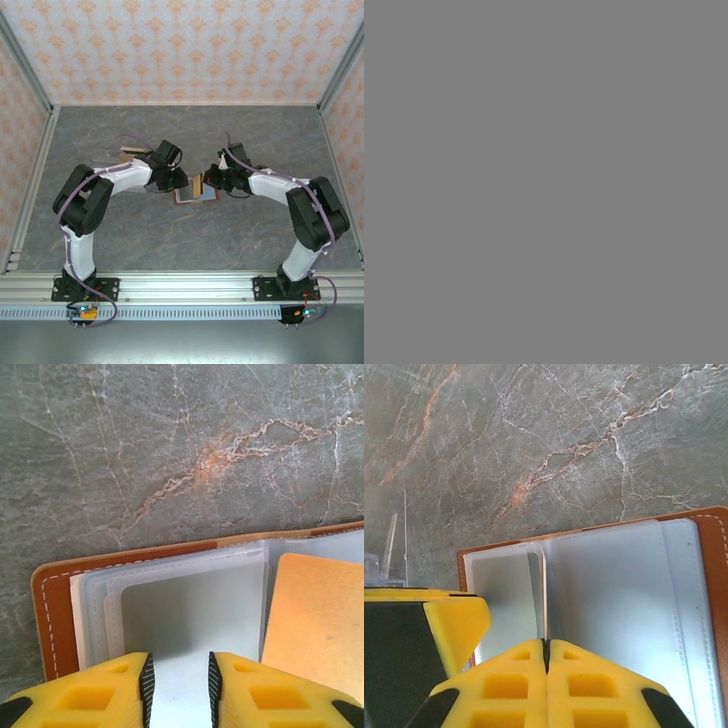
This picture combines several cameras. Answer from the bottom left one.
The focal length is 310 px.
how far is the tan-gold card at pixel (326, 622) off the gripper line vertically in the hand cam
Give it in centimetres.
1.0 cm up
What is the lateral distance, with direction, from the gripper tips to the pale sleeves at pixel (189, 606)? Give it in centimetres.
0.3 cm to the right
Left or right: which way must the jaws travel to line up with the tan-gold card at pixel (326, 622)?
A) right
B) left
A
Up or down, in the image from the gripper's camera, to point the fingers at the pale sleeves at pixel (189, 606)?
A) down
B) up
B
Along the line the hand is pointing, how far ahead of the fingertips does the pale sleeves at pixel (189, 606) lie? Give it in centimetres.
1.5 cm
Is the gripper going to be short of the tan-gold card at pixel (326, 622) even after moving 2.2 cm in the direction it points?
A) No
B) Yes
A
